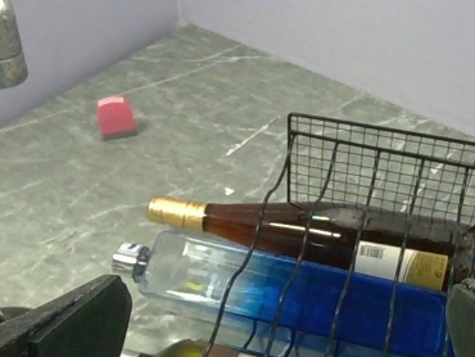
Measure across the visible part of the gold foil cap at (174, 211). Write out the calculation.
Physical size ≈ 6.1 cm
Edges: (147, 207), (203, 217)
Apparent size = √((203 − 147)² + (217 − 207)²) = 57 px
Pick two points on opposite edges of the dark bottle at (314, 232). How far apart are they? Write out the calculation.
Physical size ≈ 31.9 cm
Edges: (149, 204), (470, 260)
Apparent size = √((470 − 149)² + (260 − 204)²) = 326 px
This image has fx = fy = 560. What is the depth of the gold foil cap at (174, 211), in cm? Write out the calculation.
Distance from the camera = focal length × physical size / apparent size = 560 × 6.1 / 57 = 59.9 cm
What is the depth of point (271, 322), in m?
0.466
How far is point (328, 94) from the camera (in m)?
0.792
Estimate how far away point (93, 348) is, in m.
0.126
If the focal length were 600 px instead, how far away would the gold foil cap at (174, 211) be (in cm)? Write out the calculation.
Distance from the camera = focal length × physical size / apparent size = 600 × 6.1 / 57 = 64.2 cm
